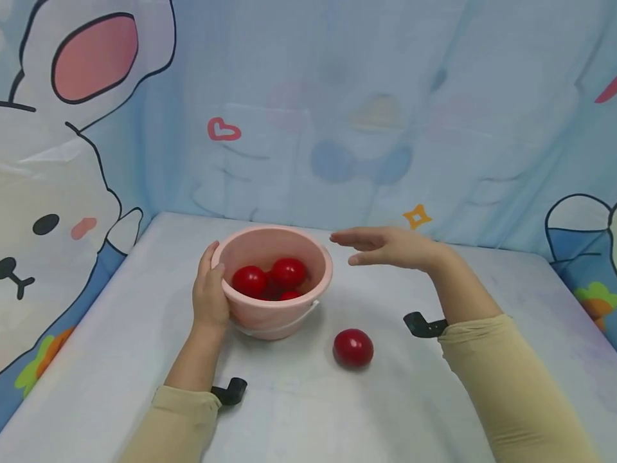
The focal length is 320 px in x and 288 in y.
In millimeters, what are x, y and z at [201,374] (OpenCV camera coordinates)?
(-147, 219, 425)

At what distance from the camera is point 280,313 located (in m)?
0.489

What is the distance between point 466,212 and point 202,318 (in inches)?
24.92

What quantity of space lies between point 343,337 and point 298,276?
0.139m

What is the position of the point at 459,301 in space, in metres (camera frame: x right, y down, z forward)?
(0.193, 0.101, 0.422)

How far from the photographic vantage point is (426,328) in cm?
45.4

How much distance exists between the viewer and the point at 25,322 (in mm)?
410

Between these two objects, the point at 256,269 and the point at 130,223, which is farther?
the point at 130,223

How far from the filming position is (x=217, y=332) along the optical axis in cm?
45.0

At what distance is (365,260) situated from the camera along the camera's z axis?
18.38 inches

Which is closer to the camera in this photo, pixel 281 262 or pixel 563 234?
pixel 281 262

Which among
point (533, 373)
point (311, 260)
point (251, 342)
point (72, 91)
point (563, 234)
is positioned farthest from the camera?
point (563, 234)

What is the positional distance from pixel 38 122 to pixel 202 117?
0.934 feet

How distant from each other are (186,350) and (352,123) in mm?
514

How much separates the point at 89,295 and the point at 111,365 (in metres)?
0.154

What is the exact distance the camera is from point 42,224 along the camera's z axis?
1.388 ft

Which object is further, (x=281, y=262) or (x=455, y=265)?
(x=281, y=262)

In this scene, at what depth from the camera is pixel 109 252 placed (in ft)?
1.988

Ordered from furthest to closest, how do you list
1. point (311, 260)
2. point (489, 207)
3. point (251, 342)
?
1. point (489, 207)
2. point (311, 260)
3. point (251, 342)

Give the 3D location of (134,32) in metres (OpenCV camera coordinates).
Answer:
(-0.276, -0.350, 0.482)

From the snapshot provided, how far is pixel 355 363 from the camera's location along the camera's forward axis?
542mm

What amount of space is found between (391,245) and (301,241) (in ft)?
0.677

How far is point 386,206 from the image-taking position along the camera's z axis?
78.0 cm
